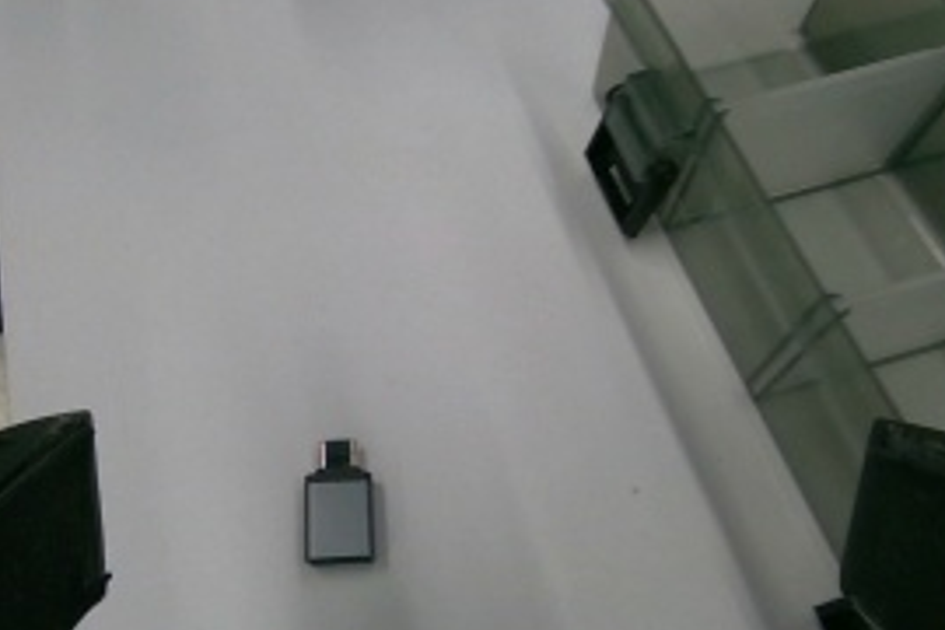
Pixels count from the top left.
Question: How far should the jaws open to grab the small grey USB adapter at (337, 519)?
Answer: 1.4 cm

Question: Can you estimate how long the small grey USB adapter at (337, 519) is?
Answer: 2.6 cm

